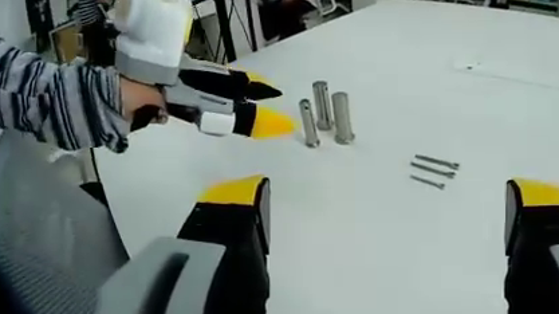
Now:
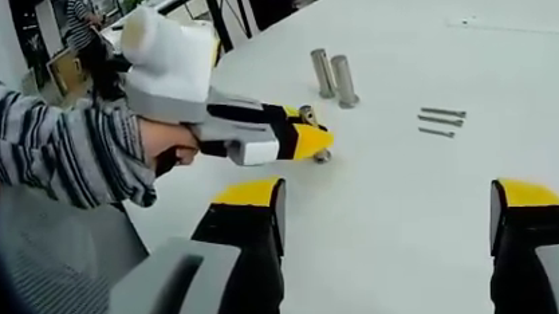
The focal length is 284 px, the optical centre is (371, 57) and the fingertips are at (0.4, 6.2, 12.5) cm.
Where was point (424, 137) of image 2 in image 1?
[415, 185]
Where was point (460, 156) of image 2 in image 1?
[450, 208]
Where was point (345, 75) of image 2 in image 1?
[343, 111]
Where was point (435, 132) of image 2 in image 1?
[426, 181]
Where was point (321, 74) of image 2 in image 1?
[320, 106]
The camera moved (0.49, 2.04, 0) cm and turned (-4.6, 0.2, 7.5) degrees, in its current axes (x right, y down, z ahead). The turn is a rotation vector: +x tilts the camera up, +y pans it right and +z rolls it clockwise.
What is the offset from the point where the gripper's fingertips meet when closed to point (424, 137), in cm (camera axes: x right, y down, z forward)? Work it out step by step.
Same point in image 1: (415, 185)
Lens distortion: too large to triangulate
Estimated depth: about 28.1 cm
Right of the camera: about 5.5 cm
Down from the camera: about 8.2 cm
Offset = (right, down, depth) - fingertips = (5.5, 8.2, 28.1) - (0.4, 6.2, 12.5) = (5.1, 2.0, 15.6) cm
Between the fingers? no
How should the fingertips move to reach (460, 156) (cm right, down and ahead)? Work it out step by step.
Same point in image 1: (450, 208)
Lens distortion: too large to triangulate
Estimated depth: about 24.8 cm
Right of the camera: about 8.4 cm
Down from the camera: about 9.4 cm
Offset = (right, down, depth) - fingertips = (8.4, 9.4, 24.8) - (0.4, 6.2, 12.5) = (8.0, 3.2, 12.3) cm
Between the fingers? no
